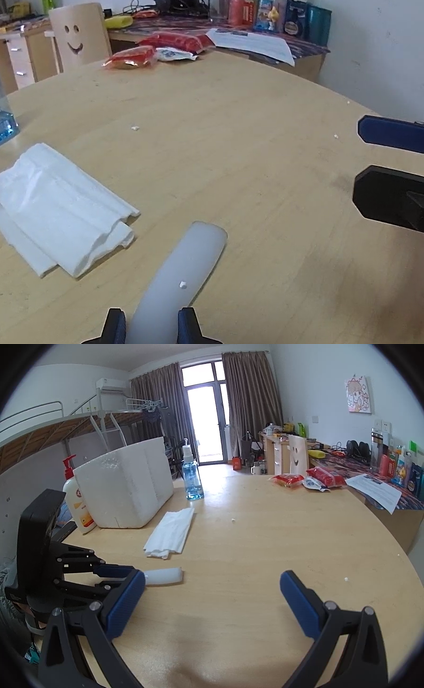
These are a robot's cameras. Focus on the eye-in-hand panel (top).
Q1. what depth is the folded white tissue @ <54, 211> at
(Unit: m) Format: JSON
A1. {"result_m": 0.149}

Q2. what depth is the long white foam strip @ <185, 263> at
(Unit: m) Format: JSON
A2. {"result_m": 0.135}

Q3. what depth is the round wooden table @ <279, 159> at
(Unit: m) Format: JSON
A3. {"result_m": 0.238}

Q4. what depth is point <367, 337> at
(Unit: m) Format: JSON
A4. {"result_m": 0.119}

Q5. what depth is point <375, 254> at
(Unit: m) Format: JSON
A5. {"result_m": 0.168}

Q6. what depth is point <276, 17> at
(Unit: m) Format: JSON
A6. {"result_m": 0.892}

